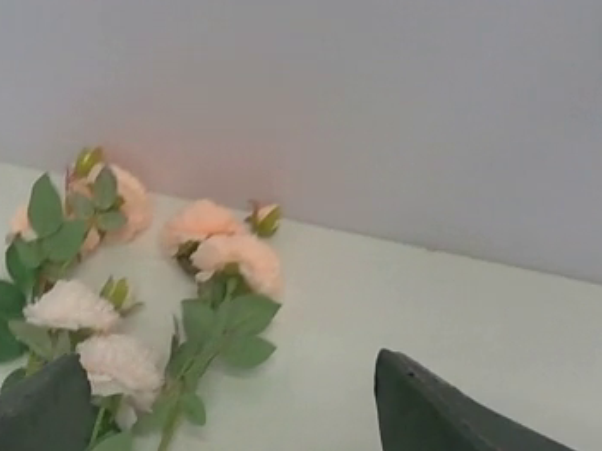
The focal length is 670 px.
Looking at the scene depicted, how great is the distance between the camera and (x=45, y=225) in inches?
21.90

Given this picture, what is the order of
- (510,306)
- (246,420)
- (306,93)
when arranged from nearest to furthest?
(246,420)
(306,93)
(510,306)

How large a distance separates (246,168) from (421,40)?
0.20 m

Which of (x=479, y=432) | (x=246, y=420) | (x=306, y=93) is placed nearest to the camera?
(x=479, y=432)

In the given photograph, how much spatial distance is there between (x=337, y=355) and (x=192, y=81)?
0.859ft

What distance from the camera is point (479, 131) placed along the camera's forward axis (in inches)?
22.16

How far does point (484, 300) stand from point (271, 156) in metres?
0.23

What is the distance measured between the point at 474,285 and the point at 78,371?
542mm

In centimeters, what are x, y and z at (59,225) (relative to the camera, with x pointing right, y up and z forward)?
(-20.7, 0.0, 55.7)

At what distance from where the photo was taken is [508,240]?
0.64m

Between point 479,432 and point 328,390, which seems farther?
point 328,390

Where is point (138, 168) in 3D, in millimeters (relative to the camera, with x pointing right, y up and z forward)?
(-161, 55, 656)

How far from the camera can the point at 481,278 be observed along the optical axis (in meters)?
0.64

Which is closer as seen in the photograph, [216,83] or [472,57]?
[472,57]

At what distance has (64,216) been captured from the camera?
1.867 ft

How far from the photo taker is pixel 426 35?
514 mm

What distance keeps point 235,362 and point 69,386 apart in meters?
0.40

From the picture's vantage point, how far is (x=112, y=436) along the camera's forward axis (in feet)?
1.46

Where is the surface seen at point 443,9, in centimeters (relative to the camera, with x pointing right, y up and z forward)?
(9.9, 15.1, 49.9)

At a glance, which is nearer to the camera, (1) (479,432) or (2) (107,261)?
(1) (479,432)

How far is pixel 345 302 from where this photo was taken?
60.1 cm

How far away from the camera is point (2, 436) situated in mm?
91

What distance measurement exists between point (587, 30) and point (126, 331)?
1.353 ft
